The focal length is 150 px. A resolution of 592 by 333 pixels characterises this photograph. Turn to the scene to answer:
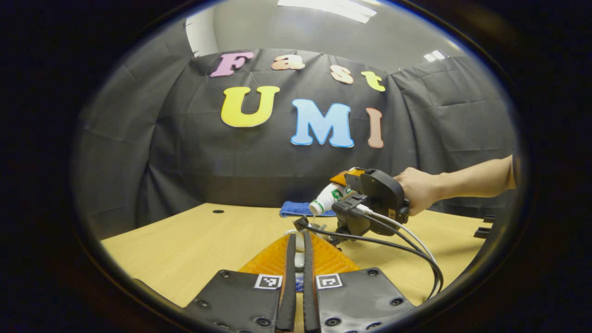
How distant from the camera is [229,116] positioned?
2.468ft

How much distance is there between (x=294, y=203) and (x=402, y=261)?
63.0cm

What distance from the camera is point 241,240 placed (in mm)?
367

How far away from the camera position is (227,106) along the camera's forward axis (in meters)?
0.75

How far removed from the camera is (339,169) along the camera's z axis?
0.83m

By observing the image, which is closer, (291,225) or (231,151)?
(291,225)

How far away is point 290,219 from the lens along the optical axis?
607mm

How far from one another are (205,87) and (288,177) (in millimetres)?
935

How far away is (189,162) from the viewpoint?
0.71 meters

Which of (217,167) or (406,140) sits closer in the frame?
(217,167)

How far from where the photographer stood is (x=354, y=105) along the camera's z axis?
85.9 centimetres

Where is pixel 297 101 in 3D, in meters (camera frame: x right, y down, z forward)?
(0.001, -0.490, 0.813)

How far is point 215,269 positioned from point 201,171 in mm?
683

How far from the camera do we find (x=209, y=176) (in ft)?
2.41

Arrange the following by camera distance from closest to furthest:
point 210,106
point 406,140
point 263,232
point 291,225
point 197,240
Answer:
point 197,240, point 263,232, point 291,225, point 210,106, point 406,140

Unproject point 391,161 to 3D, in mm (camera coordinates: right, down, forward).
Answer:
(659, -81, 878)

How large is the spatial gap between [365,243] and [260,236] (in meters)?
0.32

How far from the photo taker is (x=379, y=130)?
87.6 cm

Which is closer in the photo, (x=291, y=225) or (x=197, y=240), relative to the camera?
(x=197, y=240)

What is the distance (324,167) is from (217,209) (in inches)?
25.30

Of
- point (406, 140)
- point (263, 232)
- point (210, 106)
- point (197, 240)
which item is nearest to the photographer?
point (197, 240)

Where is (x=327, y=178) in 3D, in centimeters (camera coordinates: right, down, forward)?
(17.0, 4.4, 81.9)

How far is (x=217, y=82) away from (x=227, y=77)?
0.275 feet
